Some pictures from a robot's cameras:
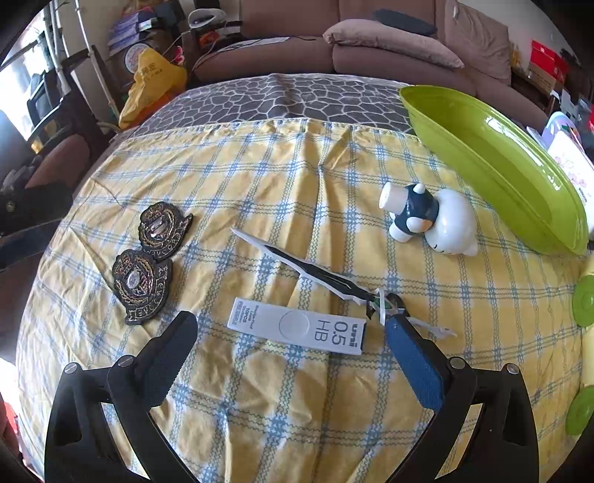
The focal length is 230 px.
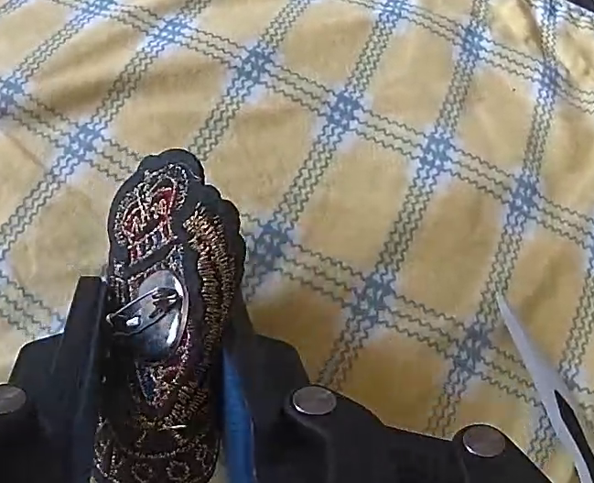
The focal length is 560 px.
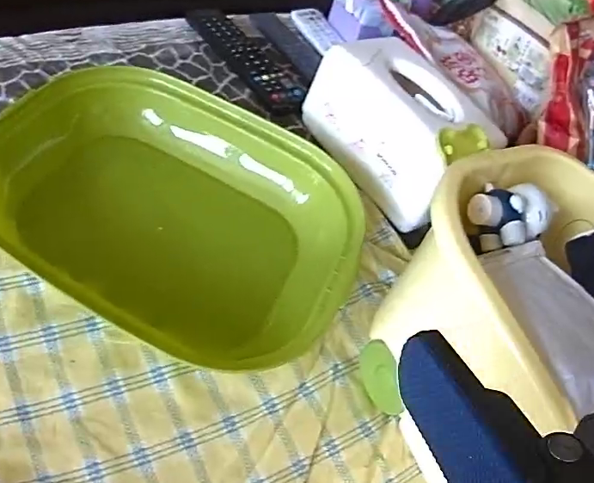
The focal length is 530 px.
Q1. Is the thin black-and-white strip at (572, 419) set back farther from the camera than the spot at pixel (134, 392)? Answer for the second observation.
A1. yes

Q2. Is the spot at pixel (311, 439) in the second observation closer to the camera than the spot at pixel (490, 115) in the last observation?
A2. yes

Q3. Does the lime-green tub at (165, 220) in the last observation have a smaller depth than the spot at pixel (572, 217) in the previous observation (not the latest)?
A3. no

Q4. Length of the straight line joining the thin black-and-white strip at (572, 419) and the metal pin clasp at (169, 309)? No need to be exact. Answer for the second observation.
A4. ~103 millimeters

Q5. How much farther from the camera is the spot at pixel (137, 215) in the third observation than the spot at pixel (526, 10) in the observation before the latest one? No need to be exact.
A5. 202 millimeters

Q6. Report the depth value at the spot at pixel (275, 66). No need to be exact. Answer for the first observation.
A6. ~701 millimeters

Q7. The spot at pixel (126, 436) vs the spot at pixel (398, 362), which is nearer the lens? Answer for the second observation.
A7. the spot at pixel (126, 436)

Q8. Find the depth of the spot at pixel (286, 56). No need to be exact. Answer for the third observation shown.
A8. ~582 millimeters

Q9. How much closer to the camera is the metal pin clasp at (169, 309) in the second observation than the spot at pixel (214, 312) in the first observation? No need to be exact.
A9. 25 millimeters

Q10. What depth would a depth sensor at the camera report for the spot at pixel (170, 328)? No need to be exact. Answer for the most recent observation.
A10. ~341 millimeters

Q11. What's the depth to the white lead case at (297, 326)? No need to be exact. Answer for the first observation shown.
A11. ~116 millimeters

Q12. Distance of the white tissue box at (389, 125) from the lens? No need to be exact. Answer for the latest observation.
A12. ~434 millimeters

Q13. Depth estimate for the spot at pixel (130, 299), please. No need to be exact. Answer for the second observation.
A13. ~106 millimeters

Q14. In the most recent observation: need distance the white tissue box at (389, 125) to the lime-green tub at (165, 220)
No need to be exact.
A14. ~199 millimeters

